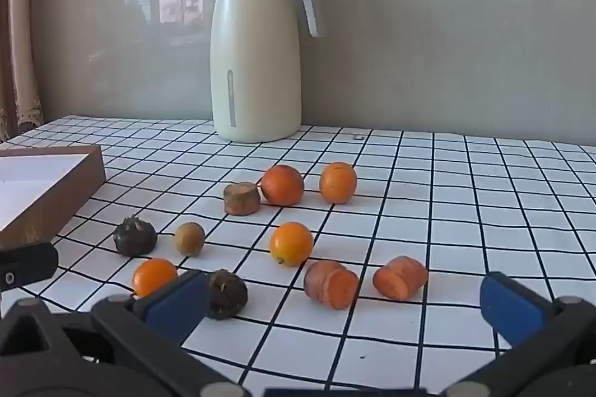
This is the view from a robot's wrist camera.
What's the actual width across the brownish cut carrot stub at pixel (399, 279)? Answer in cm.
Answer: 3cm
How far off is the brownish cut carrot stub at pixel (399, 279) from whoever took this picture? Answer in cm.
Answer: 27cm
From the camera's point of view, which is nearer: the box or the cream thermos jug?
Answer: The box
